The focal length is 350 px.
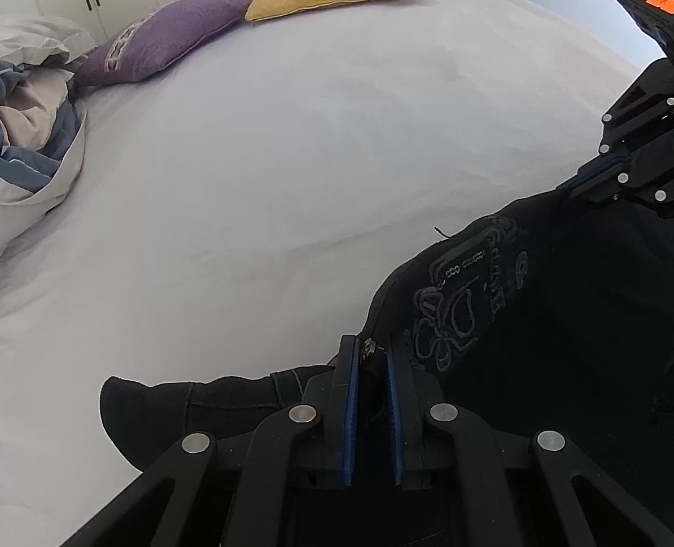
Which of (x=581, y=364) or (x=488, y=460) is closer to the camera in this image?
(x=488, y=460)

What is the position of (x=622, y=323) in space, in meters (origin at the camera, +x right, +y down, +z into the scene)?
(0.204, 0.039, 0.187)

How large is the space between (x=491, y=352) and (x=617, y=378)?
9.6 cm

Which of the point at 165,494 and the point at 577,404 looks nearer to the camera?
the point at 165,494

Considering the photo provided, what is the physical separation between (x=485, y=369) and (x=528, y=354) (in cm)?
3.1

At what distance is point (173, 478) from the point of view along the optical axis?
5.8 centimetres

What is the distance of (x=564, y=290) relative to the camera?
213 millimetres

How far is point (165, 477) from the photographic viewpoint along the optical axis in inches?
2.30

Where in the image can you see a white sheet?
(280, 163)

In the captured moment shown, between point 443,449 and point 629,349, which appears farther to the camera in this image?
point 629,349

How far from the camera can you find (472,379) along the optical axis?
8.16 inches

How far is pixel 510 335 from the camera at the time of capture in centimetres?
21.1

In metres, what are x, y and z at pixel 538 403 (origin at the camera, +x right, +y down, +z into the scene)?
(0.126, 0.084, 0.183)

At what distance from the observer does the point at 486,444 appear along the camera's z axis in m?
0.065

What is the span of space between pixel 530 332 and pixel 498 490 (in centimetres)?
18.7

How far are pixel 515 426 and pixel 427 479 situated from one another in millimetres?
159

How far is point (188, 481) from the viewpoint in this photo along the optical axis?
0.190 ft

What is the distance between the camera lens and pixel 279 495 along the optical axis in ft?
0.180
